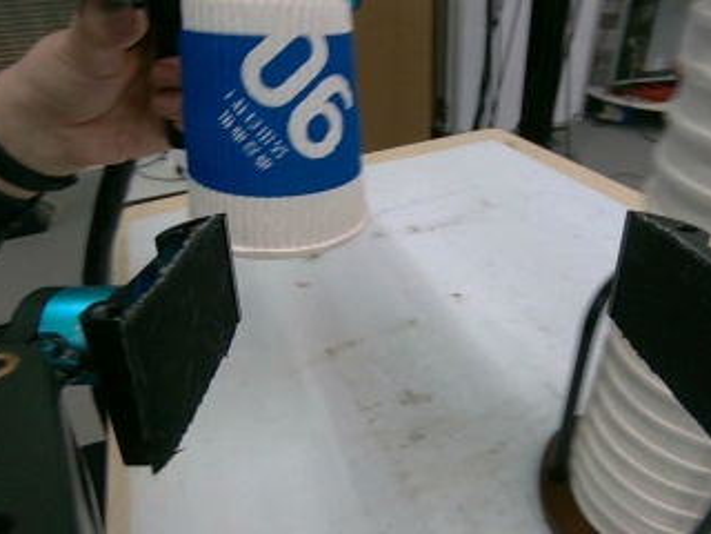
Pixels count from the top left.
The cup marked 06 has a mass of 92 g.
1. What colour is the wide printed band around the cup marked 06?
Blue
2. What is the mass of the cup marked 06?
92 g
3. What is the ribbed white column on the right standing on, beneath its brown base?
The table
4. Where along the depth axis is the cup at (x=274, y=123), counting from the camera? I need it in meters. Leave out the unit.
0.161
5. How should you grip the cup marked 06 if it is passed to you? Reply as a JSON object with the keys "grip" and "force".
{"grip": "close the jaws on opposite sides of the cup, clear of the person's fingers", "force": "gentle, so the wall is not crushed"}
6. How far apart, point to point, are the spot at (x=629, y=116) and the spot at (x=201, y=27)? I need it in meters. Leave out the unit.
3.326
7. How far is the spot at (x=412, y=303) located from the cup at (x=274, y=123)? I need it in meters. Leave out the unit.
0.263
